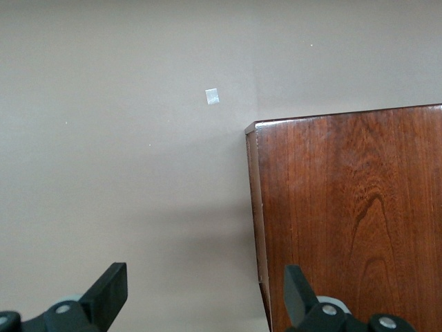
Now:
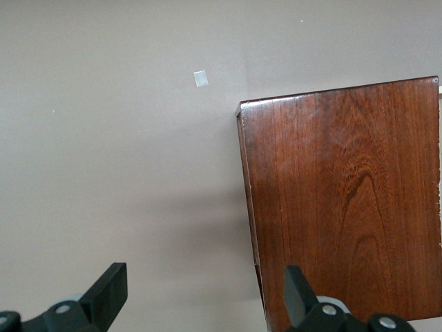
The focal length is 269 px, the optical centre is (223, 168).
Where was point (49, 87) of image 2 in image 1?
[63, 99]
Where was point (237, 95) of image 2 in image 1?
[247, 113]
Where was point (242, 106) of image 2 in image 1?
[256, 125]
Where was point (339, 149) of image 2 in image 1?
[350, 171]
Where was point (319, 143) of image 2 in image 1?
[330, 164]
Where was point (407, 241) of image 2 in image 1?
[416, 264]
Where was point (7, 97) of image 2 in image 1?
[22, 107]
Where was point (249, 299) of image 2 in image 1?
[252, 317]
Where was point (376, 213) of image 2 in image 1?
[385, 235]
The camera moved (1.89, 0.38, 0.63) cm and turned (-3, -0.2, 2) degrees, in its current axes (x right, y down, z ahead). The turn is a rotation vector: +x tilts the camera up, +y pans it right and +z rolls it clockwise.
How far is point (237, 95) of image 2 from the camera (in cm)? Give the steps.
In image 1: (247, 113)
Lens distortion: small
Without the rotation = (247, 113) rotated by (3, 0.2, -2) degrees = (246, 97)
Parallax in x = 246 - 237 = 9 px, too small to triangulate
Depth ≈ 54.8 cm
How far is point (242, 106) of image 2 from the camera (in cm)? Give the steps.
In image 1: (256, 125)
Lens distortion: small
Without the rotation = (256, 125) rotated by (3, 0.2, -2) degrees = (256, 109)
Parallax in x = 256 - 242 = 14 px
Pixels from centre = 256 - 223 = 33 px
Depth = (focal length · move right - pixels from centre · move ahead) / parallax = (269 · 1.89 - 33 · 0.63) / 14 = (508.41 - 20.79) / 14 = 487.62 / 14 = 34.8 cm
